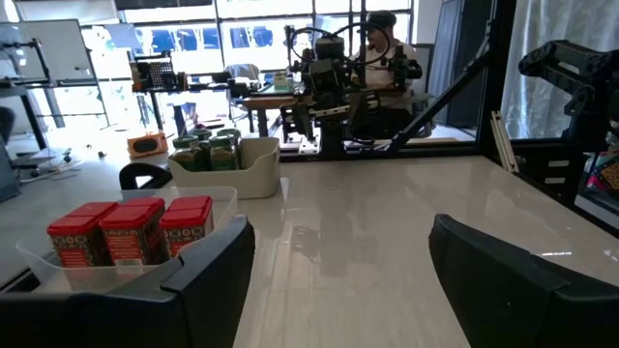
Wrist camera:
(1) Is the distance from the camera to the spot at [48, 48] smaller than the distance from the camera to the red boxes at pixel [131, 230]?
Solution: no
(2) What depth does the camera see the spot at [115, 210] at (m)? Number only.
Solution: 0.332
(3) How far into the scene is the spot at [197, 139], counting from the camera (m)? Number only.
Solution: 0.549
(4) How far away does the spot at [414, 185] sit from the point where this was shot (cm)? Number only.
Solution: 47.6
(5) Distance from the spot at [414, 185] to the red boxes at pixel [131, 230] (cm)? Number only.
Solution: 37.7
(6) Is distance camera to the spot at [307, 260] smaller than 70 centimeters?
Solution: yes
